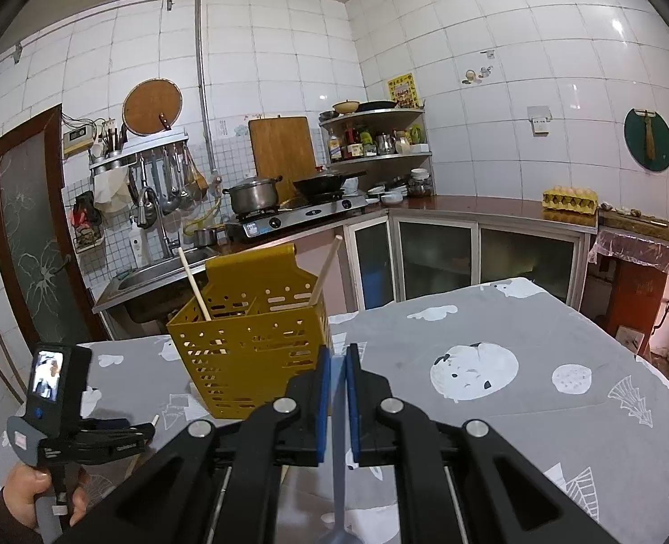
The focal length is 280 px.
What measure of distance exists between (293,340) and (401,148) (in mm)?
1780

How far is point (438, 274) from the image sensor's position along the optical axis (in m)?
1.428

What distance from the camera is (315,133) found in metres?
1.793

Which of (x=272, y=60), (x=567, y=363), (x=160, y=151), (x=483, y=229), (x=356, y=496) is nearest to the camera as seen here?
(x=356, y=496)

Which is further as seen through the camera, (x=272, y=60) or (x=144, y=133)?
(x=272, y=60)

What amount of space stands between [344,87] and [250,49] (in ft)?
2.653

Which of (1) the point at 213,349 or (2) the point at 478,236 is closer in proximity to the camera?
(1) the point at 213,349

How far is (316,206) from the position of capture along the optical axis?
1341mm

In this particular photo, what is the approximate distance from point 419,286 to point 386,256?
0.846ft

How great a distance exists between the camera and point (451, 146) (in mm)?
1599

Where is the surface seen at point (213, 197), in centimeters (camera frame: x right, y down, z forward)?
(-68.8, -42.3, 142.8)

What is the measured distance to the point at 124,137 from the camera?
1.055 m

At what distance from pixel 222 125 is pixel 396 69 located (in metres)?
1.339

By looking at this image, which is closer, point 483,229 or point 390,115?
point 483,229

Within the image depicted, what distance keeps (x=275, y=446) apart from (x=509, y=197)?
180.1 cm

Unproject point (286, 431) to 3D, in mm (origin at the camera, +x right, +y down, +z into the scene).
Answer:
(-14, 45, 68)

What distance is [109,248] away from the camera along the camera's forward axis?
3.789 ft

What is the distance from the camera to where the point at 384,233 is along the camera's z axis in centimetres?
153.6

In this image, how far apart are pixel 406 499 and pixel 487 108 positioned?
186.5 centimetres

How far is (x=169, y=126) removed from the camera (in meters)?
1.209

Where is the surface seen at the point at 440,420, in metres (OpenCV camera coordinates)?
(0.102, 0.142, 0.225)

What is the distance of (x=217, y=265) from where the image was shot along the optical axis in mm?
286

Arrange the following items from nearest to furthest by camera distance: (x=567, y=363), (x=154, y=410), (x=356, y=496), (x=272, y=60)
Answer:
(x=356, y=496)
(x=567, y=363)
(x=154, y=410)
(x=272, y=60)
